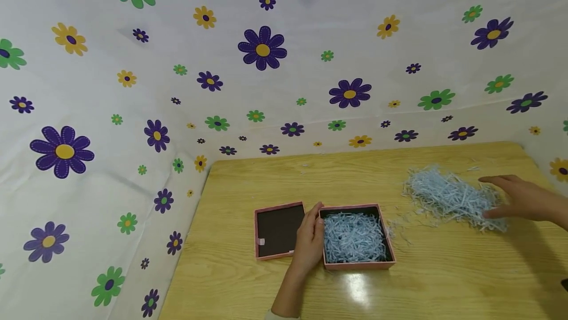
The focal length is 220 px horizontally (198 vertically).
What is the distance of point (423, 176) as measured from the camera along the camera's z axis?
0.579 meters

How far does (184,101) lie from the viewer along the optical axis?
59.9 cm

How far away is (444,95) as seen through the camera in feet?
1.664

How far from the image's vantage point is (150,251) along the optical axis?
1.789 ft

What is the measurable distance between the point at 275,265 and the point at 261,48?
57.1 cm

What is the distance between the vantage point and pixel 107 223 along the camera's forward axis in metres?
0.447

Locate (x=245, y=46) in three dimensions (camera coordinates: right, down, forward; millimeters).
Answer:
(-77, -257, 445)

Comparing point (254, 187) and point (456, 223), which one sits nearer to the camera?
point (456, 223)

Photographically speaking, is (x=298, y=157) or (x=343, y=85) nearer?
(x=343, y=85)

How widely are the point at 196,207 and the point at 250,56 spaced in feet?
1.823

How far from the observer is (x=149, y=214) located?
55.5 cm

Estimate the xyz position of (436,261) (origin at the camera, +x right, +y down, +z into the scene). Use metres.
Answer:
(0.350, 0.257, 0.499)

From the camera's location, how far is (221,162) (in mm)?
847

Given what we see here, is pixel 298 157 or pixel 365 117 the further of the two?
pixel 298 157

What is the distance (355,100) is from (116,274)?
2.236ft

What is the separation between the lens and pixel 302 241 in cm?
47.9

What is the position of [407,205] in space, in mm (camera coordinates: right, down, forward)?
(337, 137, 591)

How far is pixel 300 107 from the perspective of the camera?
585 mm

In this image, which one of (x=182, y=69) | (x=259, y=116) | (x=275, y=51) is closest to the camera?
(x=275, y=51)

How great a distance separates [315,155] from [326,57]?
1.256 feet

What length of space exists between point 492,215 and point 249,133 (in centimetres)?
65.6

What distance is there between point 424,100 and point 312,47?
12.46 inches

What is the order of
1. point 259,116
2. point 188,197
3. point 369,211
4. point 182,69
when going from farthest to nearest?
point 188,197 > point 259,116 > point 369,211 > point 182,69
